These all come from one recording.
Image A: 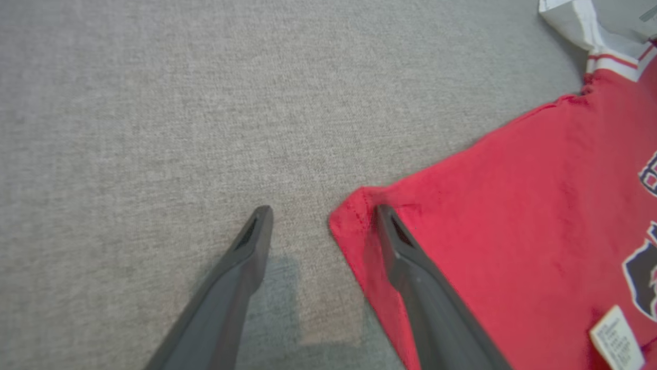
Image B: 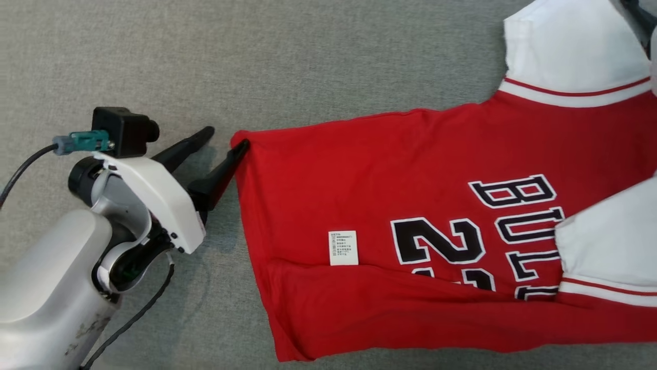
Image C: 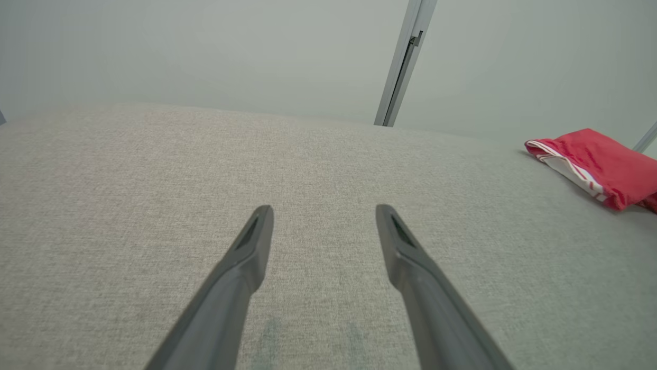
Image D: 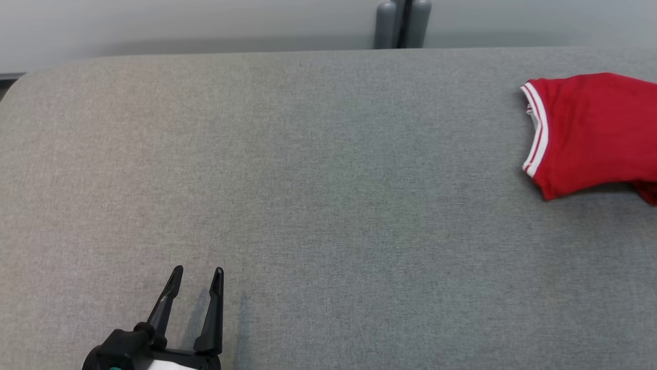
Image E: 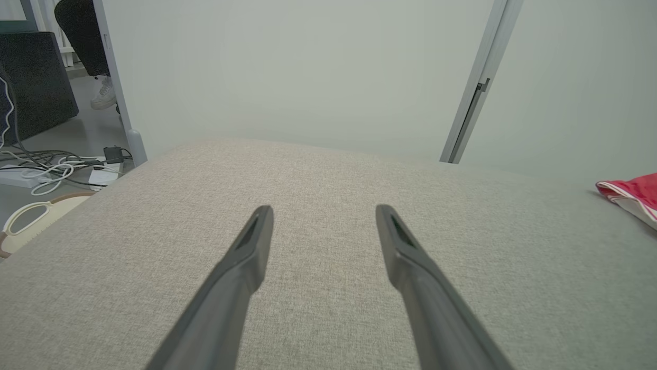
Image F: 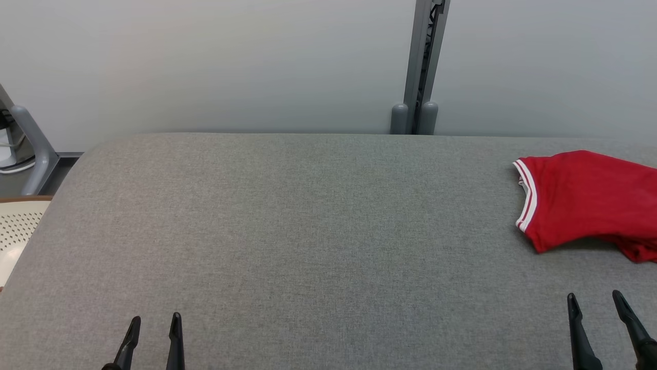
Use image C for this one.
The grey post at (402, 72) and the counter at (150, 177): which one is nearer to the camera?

The counter.

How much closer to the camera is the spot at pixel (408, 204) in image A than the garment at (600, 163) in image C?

0.252 m.

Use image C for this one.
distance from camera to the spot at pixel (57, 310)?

About 0.131 m.

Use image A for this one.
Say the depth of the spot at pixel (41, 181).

About 0.086 m.

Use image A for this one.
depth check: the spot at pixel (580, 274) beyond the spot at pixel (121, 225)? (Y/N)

Y.

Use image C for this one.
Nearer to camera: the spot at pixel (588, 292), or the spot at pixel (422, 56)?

The spot at pixel (588, 292).

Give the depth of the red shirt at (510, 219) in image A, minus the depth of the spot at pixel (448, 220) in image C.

-0.114 m.

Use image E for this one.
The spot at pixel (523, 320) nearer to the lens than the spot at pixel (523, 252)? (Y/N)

Y.

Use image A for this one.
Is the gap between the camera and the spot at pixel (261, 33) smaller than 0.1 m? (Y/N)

N.

